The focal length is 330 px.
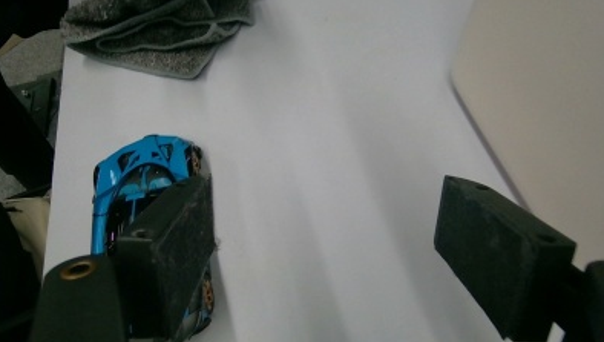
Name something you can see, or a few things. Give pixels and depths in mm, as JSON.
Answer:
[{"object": "car", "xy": [132, 186], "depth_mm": 209}]

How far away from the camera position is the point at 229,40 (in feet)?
1.036

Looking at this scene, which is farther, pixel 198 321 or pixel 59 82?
pixel 59 82

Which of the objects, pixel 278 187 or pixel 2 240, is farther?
pixel 2 240

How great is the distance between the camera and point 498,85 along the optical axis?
215 millimetres

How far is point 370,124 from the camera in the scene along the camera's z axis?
0.257 m

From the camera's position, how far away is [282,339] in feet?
0.599

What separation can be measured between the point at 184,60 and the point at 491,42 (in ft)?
0.788

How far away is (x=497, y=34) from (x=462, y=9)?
0.468ft

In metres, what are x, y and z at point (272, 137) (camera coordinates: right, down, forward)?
(-0.023, -0.026, 0.255)

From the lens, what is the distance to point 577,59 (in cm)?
15.9

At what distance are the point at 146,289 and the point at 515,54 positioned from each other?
0.223 meters

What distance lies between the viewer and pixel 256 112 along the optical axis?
10.58 inches

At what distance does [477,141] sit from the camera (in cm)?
24.5

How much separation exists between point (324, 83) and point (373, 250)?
14.6 centimetres

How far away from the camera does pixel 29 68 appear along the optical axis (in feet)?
4.412

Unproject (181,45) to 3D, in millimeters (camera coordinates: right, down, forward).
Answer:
(-106, -111, 290)

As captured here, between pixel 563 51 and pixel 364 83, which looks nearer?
pixel 563 51
